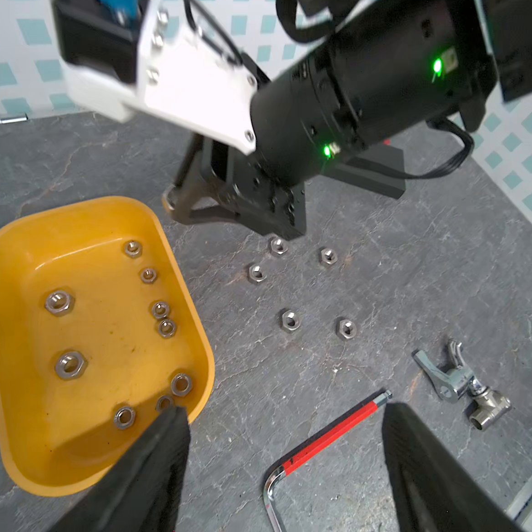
> To drag the domed silver nut @ (60,299) toward the centre of the photo, which way should it be pulled, left or right?
Options: left | right
right
> To tow the shallow yellow-orange plastic tray @ (60,248) further from the centre of the photo, which side of it should the rope be tied to, left or right?
Options: left | right
left
